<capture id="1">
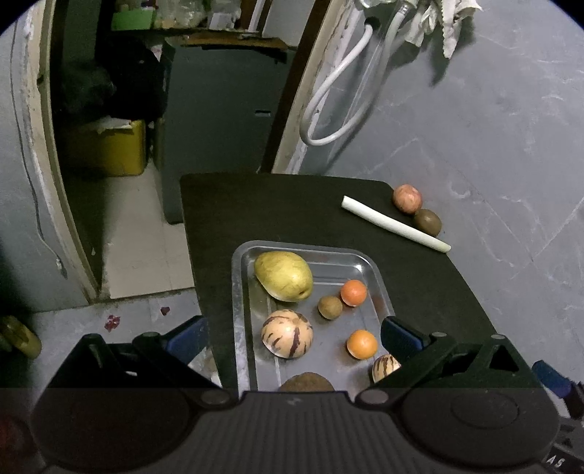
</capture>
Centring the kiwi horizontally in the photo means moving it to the left.
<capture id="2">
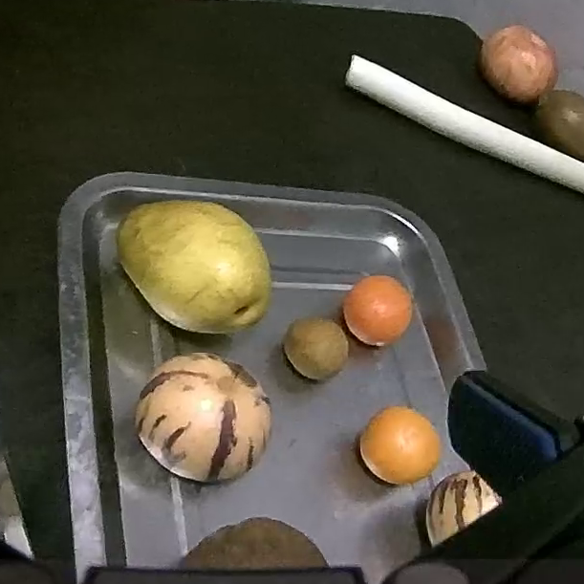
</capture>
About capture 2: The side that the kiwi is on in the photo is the right.
